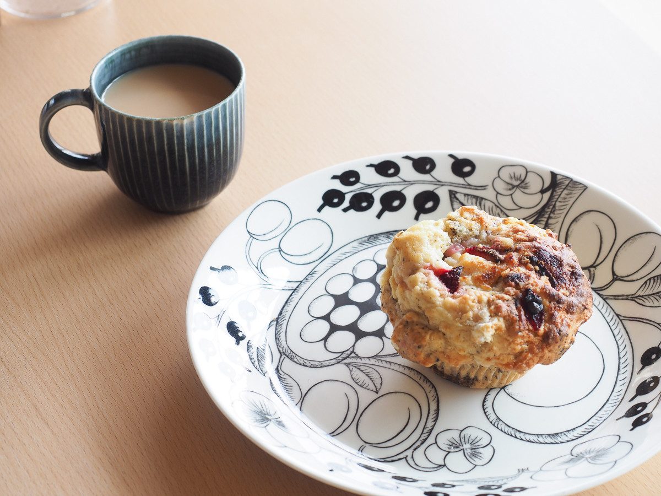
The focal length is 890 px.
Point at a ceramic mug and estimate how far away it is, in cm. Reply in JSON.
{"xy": [160, 143], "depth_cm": 41.1}
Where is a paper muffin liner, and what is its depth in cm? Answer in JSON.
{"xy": [476, 375], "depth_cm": 37.3}
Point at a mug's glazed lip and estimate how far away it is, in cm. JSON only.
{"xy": [149, 42], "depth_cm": 44.9}
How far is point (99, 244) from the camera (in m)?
0.445
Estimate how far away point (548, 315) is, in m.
0.361
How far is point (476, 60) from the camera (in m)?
0.560
